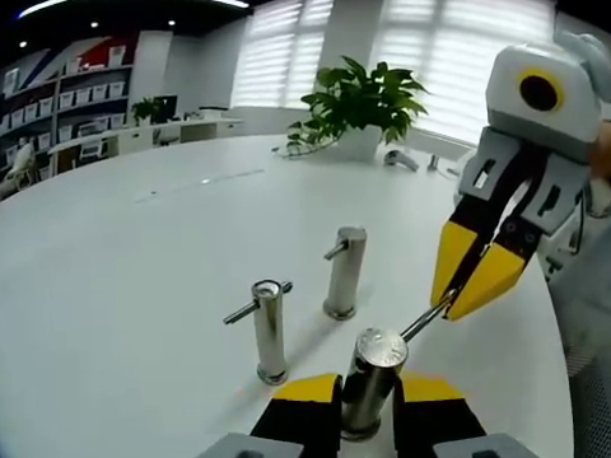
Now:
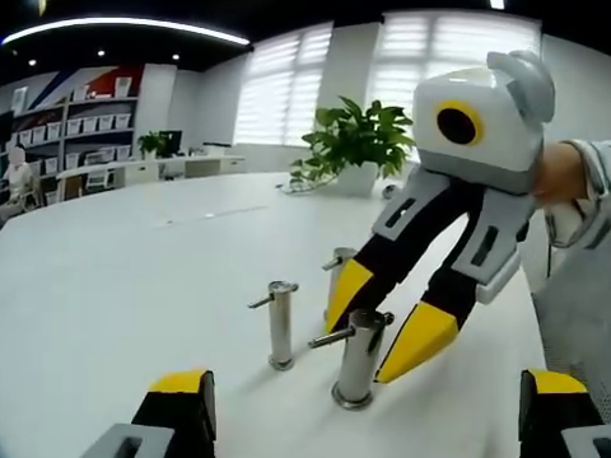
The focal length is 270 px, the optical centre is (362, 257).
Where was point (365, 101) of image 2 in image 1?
[370, 63]
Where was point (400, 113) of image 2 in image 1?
[407, 76]
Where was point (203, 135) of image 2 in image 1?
[199, 99]
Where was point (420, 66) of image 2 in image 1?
[428, 32]
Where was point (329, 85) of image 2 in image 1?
[330, 48]
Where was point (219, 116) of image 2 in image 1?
[216, 80]
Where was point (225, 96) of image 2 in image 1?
[223, 59]
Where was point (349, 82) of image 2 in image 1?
[352, 44]
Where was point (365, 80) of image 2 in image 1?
[370, 43]
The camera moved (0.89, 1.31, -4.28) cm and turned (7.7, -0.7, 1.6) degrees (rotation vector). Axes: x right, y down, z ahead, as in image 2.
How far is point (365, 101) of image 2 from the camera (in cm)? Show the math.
Match in image 1: (370, 63)
Lens distortion: too large to triangulate
Depth by eye ≈ 253.8 cm
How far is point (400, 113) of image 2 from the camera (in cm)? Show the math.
Match in image 1: (407, 76)
Lens distortion: too large to triangulate
Depth by eye ≈ 82.8 cm
